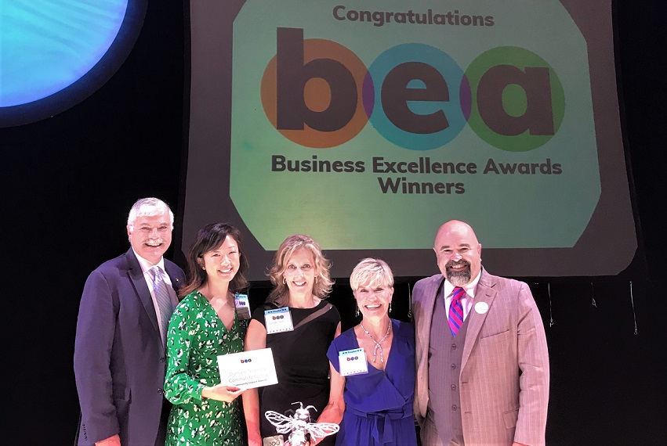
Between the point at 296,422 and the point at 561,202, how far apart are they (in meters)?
2.37

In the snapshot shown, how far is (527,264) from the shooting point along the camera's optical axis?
3.34 metres

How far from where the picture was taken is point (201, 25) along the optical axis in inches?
132

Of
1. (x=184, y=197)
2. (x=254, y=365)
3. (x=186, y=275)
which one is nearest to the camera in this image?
(x=254, y=365)

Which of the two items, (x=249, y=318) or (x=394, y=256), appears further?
(x=394, y=256)

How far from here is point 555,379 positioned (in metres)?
3.54

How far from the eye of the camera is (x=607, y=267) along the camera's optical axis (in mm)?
3420

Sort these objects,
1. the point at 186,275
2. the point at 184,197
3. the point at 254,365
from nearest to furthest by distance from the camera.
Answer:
the point at 254,365 < the point at 186,275 < the point at 184,197

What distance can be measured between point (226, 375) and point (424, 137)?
6.98 ft

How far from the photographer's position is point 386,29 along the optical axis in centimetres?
353

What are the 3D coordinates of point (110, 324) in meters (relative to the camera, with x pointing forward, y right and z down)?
(2.24, -0.99, 0.45)

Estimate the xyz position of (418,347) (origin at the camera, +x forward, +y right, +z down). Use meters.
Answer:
(2.30, 0.39, 0.56)

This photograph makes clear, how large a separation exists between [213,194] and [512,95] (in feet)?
7.19

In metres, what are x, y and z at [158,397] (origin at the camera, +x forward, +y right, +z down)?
(2.25, -0.78, 0.78)

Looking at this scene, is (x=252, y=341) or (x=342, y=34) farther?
(x=342, y=34)

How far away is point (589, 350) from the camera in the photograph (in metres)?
3.58

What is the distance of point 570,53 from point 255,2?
2.29 meters

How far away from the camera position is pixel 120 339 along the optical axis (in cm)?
227

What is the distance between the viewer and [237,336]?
2301 mm

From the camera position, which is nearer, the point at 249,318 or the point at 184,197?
the point at 249,318

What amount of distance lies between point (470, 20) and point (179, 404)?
313 cm

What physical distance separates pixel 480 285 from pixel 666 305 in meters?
2.32

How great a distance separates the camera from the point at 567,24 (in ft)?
12.2
